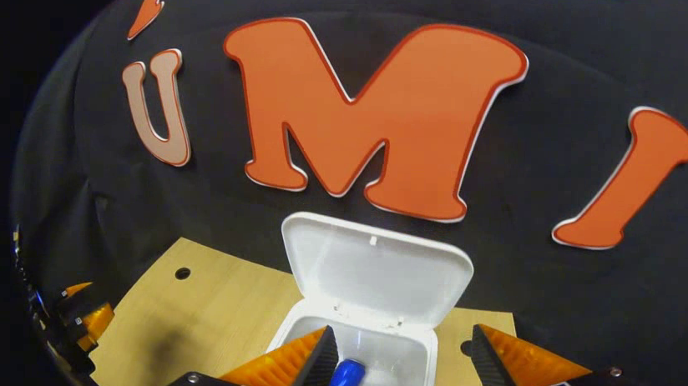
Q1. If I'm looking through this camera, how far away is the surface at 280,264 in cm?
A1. approximately 59.2 centimeters

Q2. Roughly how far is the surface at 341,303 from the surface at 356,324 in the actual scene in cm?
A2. approximately 4.3 centimeters

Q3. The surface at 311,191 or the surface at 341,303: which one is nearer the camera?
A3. the surface at 341,303

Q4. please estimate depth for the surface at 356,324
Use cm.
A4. approximately 31.3 centimeters

